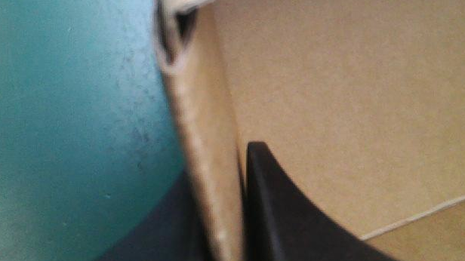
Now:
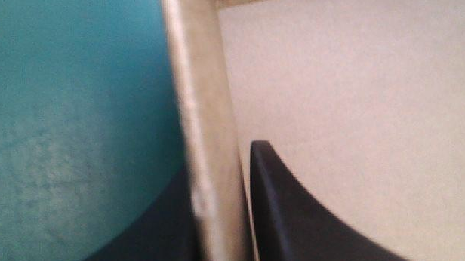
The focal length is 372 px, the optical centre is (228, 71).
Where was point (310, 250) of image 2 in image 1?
on the gripper
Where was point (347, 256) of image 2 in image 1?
on the gripper
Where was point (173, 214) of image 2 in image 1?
on the gripper
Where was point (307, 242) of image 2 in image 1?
on the gripper
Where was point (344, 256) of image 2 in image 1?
on the gripper
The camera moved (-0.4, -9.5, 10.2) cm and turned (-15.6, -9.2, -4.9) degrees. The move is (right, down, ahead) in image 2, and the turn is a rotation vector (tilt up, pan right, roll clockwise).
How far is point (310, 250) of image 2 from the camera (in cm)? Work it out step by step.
Same point in image 1: it moves with the camera, so can't triangulate
Depth by eye ≈ 6.3 cm
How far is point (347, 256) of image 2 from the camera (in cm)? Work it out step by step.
Same point in image 1: it moves with the camera, so can't triangulate
Depth by eye ≈ 6.0 cm
